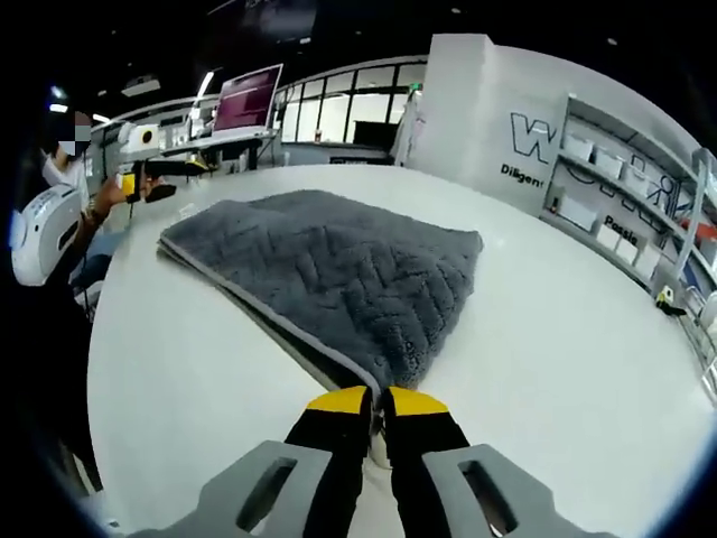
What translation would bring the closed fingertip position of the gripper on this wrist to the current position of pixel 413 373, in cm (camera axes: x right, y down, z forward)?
(1.4, 0.0, 0.2)

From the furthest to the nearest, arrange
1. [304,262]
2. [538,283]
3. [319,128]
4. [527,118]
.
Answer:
1. [319,128]
2. [527,118]
3. [538,283]
4. [304,262]

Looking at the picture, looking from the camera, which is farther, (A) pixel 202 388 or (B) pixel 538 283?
(B) pixel 538 283

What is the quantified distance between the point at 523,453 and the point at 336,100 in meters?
5.507

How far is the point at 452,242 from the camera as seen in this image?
0.915 feet

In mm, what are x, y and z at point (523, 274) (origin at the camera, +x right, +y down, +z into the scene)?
(231, -8, 307)

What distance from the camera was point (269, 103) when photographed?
20.99 inches

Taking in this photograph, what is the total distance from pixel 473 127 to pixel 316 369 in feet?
9.379

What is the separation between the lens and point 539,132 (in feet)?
5.455

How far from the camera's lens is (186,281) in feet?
0.594

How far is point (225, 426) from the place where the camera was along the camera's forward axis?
3.62 inches

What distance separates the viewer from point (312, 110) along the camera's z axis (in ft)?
14.644

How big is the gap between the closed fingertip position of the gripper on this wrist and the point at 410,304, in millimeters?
54

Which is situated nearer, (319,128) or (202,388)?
(202,388)

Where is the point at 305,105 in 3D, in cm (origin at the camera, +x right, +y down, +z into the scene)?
(-163.3, -429.0, 453.8)

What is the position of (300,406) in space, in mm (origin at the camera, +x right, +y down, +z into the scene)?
(-40, 71, 115)

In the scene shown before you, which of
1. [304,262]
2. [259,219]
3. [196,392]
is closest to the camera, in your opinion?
[196,392]

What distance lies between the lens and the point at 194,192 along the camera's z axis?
0.443m

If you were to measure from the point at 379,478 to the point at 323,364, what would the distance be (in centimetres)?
7.6

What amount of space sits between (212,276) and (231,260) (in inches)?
1.03

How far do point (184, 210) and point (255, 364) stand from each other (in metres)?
0.403

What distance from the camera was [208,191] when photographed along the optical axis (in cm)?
45.0

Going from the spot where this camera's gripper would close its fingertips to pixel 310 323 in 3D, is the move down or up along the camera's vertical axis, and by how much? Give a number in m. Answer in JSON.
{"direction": "up", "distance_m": 0.026}

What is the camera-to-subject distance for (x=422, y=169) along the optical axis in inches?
101.69

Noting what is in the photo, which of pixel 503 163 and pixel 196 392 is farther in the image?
pixel 503 163

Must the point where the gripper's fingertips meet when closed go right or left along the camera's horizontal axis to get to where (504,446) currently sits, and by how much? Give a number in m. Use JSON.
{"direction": "right", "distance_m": 0.070}

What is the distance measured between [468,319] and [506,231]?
1.287 ft
